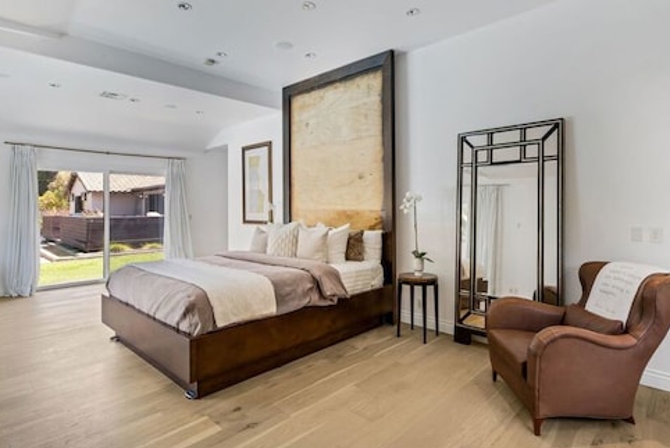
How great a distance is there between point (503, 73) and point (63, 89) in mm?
5010

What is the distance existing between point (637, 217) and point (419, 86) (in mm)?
2316

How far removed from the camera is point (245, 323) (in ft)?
9.60

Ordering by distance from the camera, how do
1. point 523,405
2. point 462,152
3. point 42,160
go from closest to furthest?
point 523,405 → point 462,152 → point 42,160

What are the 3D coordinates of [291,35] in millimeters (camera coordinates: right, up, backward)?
(-426, 1874, -3639)

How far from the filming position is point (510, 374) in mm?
2398

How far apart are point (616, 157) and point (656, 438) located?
72.5 inches

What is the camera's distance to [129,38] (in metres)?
3.72

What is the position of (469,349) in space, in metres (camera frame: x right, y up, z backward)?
(1.22, -1.12, -3.40)

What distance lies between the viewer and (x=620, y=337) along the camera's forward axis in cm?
210

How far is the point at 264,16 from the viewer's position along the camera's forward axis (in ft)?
10.7

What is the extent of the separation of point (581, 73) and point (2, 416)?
15.4ft

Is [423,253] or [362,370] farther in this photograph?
[423,253]

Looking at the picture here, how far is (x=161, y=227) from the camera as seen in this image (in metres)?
7.58

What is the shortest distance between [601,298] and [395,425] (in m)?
1.59

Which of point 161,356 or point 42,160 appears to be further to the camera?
point 42,160

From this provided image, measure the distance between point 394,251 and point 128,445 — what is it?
109 inches

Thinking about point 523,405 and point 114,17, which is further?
point 114,17

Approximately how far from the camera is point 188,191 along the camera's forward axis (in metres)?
7.69

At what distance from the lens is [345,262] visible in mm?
4148

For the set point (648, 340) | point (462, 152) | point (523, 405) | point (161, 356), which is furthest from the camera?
point (462, 152)

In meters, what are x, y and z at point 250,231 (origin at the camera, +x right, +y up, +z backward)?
(-1.42, -0.11, -6.57)

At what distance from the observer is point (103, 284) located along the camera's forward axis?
6733mm
